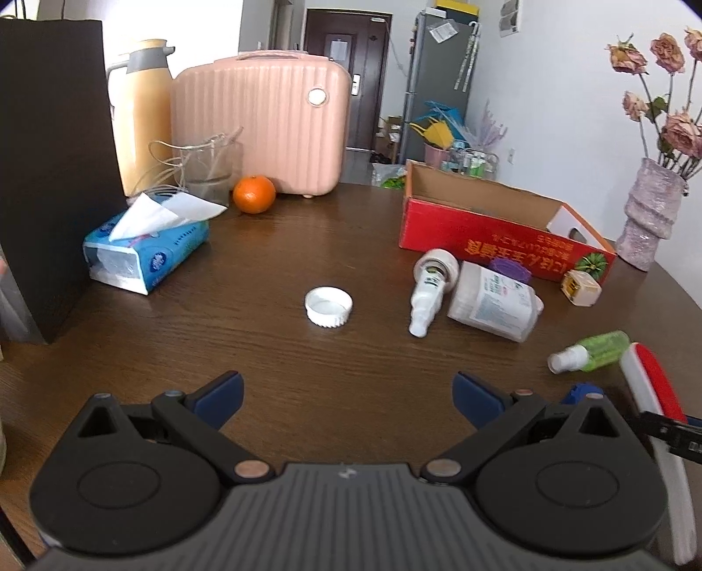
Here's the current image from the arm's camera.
Prompt: How far is the round dark wooden table at pixel column 351, row 246 from me, looking through this camera? (in cm) Just the number.
Response: 42.7

Prompt: what is distance between the larger white bottle at pixel column 494, row 305 and the small white spray bottle at pixel column 431, row 290
(in cm) Just the number.
Response: 6.2

Prompt: Is the white ribbed cap at pixel column 329, row 305 nearer the camera than the pink case at pixel column 263, row 132, or is it the reverse?
Response: white ribbed cap

